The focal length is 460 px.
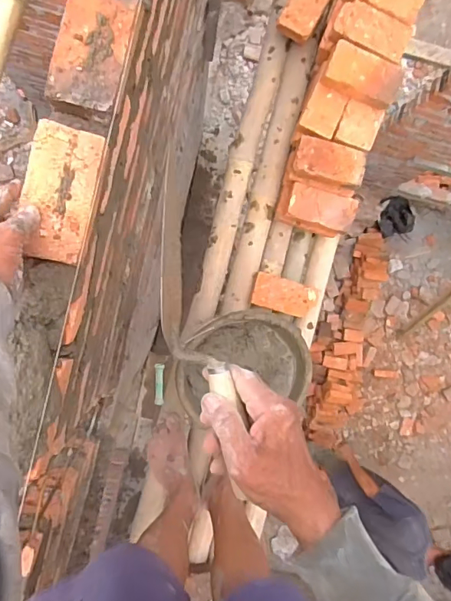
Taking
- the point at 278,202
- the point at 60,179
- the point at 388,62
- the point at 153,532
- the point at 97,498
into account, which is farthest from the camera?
the point at 97,498

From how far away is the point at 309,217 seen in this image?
42.46 inches

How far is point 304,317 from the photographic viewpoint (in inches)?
46.53

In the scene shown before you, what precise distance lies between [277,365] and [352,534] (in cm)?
69.7

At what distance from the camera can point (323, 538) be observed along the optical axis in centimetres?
35.3

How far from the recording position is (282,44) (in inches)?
45.52

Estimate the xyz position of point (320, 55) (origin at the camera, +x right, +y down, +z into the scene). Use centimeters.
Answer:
(22.1, -57.2, 106.9)

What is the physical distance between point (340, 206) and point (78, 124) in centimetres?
69.6

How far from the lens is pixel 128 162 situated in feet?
2.31

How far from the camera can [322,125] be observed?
41.37 inches

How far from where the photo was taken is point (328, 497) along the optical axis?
0.37 m

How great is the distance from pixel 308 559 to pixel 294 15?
112.6 cm

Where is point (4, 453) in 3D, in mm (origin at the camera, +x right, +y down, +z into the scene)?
(-154, 107, 319)

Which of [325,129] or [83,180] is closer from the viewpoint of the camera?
[83,180]

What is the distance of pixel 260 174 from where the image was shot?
1157 mm

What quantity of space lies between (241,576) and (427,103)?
215.5 centimetres

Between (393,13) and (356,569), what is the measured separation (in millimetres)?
1101

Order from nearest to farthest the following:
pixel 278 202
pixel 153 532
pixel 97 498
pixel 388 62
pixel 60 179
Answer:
pixel 60 179 < pixel 153 532 < pixel 388 62 < pixel 278 202 < pixel 97 498

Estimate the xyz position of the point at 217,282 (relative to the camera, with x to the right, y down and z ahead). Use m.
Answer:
(-0.021, -0.046, 1.167)

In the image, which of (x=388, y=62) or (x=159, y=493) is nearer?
(x=388, y=62)

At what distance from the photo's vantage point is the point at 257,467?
1.171 ft

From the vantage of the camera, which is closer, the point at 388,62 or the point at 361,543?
the point at 361,543

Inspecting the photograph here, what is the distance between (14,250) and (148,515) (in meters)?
0.94
